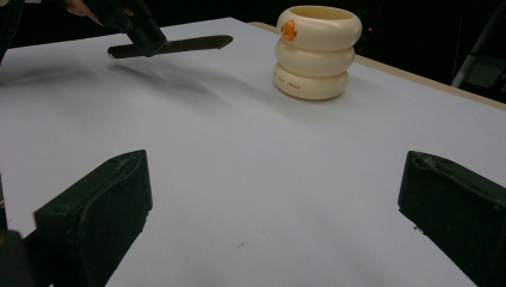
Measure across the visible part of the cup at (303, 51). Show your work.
Physical span ≈ 9.6 cm
Edge pixels: (276, 49), (353, 56)
Span in the image = sqrt((353 - 276)^2 + (56 - 49)^2) = 77 px
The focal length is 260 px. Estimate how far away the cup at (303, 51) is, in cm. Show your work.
Depth = focal length * physical span / span in the image = 260 * 9.6 / 77 = 32.4 cm
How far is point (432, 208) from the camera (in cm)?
7.8
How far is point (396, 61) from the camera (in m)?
1.637
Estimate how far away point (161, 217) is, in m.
0.195
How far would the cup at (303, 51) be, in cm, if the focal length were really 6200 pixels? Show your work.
Depth = focal length * physical span / span in the image = 6200 * 9.6 / 77 = 773.0 cm
